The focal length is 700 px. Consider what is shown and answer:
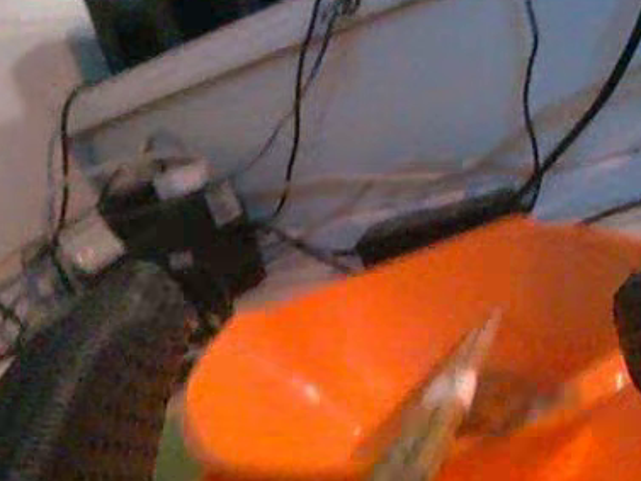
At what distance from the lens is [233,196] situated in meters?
0.67

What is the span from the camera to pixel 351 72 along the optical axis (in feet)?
1.95

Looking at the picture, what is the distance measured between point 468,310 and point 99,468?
10.74 inches

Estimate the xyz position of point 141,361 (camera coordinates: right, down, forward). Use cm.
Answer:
(-2.2, 1.5, 8.4)

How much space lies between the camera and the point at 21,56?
78.1 cm

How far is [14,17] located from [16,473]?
0.83 m

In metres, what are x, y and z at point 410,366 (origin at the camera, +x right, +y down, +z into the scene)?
(0.043, 0.061, 0.324)

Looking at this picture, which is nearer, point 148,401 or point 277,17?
point 148,401

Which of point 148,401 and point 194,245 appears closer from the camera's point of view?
point 148,401

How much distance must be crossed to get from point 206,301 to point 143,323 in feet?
1.76

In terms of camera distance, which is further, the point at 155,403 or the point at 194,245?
the point at 194,245

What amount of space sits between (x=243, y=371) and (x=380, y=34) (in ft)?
1.17

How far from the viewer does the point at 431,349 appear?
1.070 feet

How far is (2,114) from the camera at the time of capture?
748mm

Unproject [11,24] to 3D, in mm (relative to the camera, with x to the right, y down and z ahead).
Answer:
(-346, -241, 780)

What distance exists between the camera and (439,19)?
536 millimetres

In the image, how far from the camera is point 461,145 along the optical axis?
56.8 centimetres

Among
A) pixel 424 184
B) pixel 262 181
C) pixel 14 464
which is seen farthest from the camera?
pixel 262 181

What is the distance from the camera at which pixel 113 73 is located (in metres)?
0.80

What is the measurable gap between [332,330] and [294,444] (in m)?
0.07

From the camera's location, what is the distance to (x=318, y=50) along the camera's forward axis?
1.962 ft

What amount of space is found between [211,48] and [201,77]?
0.04 meters

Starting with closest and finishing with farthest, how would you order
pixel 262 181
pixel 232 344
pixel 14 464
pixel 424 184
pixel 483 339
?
pixel 14 464, pixel 483 339, pixel 232 344, pixel 424 184, pixel 262 181
